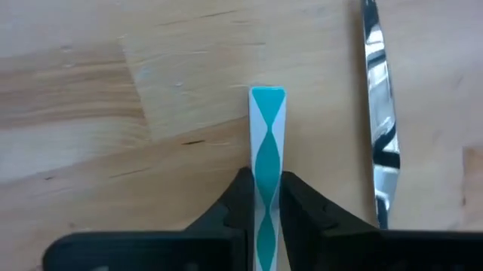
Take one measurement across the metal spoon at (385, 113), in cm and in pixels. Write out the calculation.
True span ≈ 1.2 cm
Edge pixels: (369, 114), (394, 113)
Span in pixels = sqrt((394 - 369)^2 + (114 - 113)^2) = 25 px
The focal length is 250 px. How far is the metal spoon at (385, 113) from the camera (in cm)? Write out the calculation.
Depth = focal length * true span / span in pixels = 250 * 1.2 / 25 = 12.0 cm
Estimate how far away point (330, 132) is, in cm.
11.4
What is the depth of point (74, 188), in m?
0.109
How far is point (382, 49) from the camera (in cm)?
10.6
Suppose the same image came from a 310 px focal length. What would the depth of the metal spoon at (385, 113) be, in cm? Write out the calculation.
Depth = focal length * true span / span in pixels = 310 * 1.2 / 25 = 14.9 cm
